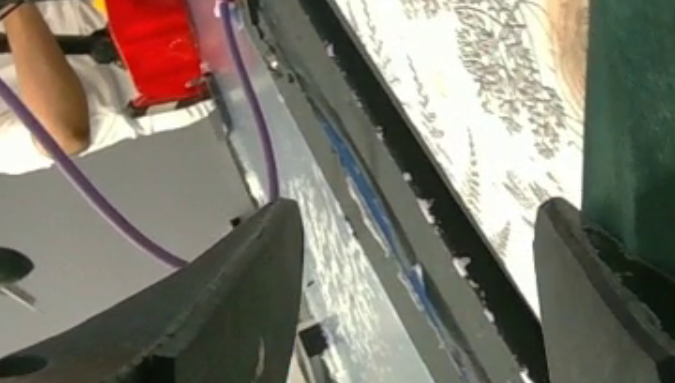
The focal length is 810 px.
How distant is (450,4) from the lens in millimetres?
201

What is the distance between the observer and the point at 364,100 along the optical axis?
1.064 feet

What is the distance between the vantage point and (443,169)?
0.260 metres

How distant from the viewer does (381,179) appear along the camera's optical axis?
1.114 feet

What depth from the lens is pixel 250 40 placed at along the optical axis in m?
0.519

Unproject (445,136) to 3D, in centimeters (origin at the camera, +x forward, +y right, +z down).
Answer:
(24.5, 3.3, -1.7)

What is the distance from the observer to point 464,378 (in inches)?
12.74

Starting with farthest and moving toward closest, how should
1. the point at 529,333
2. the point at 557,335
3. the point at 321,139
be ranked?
the point at 321,139, the point at 529,333, the point at 557,335

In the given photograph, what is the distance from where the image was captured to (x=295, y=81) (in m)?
0.420

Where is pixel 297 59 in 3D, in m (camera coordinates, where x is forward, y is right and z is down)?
(0.418, -0.020, -0.069)

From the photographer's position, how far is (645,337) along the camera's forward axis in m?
0.080

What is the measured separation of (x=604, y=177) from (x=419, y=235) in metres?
0.170

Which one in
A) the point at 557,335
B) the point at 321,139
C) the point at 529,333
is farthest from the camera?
the point at 321,139

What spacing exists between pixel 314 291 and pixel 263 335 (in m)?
0.668

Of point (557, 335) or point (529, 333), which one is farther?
point (529, 333)

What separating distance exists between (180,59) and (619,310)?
0.912m

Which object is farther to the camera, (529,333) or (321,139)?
(321,139)

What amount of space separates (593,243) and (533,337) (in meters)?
0.146

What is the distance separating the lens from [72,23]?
1.183 meters

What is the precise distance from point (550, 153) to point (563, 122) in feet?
0.041

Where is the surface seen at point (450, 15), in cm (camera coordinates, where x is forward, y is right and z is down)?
(20.4, 2.9, -4.5)

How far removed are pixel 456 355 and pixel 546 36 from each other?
0.631 feet
